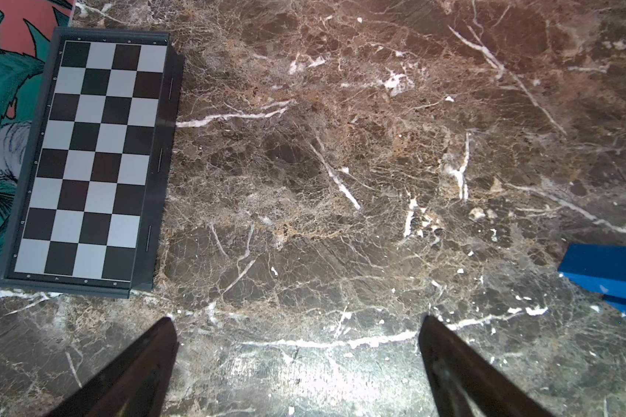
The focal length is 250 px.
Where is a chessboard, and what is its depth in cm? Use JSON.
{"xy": [95, 158], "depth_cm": 24.2}
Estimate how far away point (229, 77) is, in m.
0.292
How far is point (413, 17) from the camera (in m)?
0.298
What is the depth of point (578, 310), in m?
0.247
